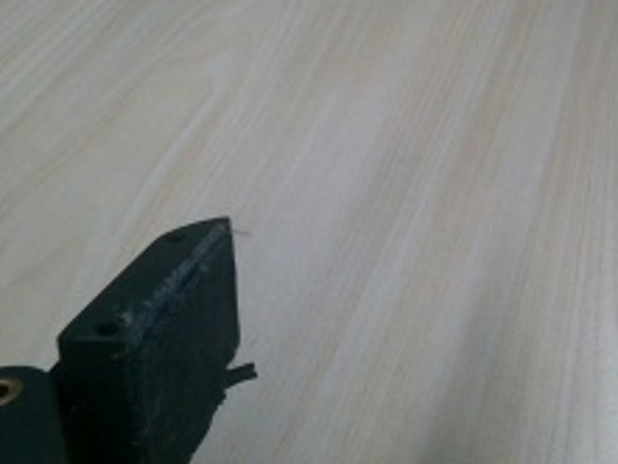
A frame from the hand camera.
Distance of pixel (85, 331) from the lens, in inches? 2.8 inches
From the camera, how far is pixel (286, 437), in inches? 6.3 inches
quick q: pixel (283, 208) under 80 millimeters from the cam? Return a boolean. false
